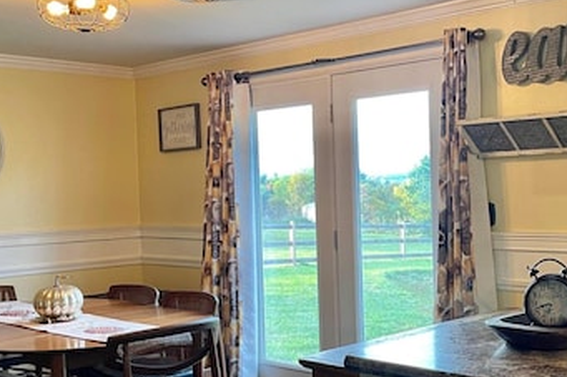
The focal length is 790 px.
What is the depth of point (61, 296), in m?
3.729
